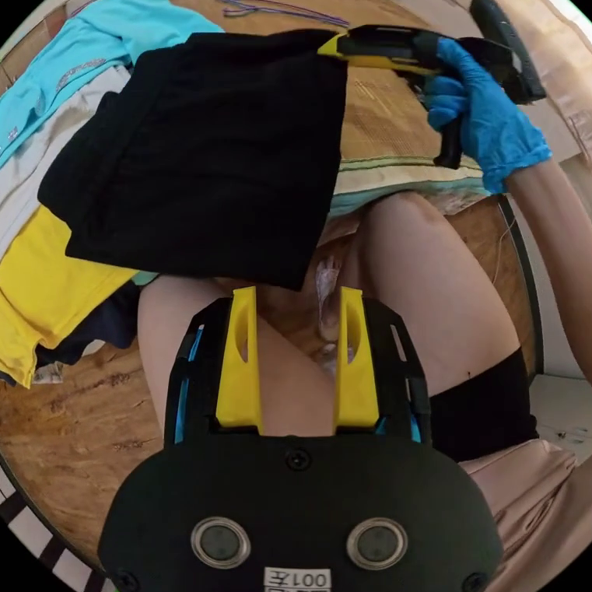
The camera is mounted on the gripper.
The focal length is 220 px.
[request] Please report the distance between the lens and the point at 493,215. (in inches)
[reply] 43.7 inches.
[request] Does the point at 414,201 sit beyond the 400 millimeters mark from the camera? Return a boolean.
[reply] False
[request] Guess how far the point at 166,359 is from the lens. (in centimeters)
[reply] 18.1 centimeters.
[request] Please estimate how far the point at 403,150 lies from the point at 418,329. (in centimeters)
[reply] 27.5 centimeters.
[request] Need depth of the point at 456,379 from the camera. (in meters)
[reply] 0.203 meters.
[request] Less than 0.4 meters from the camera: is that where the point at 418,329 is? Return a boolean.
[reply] True
